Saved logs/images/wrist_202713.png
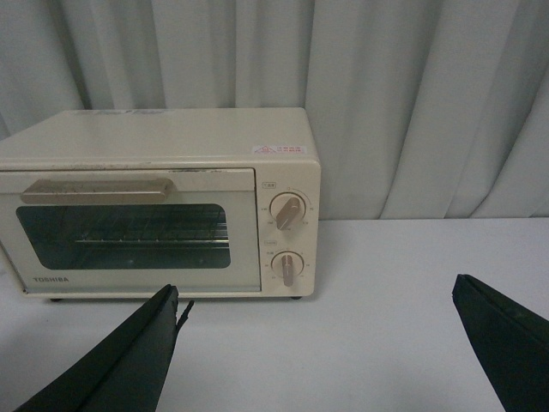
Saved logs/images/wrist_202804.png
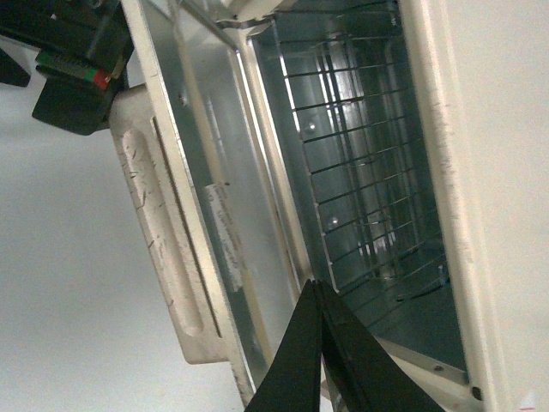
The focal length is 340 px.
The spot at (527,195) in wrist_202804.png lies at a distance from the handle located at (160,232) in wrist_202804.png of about 20.0 centimeters.
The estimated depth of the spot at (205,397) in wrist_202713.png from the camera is 33.7 centimeters.
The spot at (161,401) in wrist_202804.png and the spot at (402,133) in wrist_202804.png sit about 34.9 centimeters from each other.
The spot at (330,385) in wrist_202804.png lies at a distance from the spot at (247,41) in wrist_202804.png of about 26.1 centimeters.
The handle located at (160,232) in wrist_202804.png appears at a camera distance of 15.6 centimeters.
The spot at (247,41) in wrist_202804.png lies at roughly 27.1 centimeters from the camera.
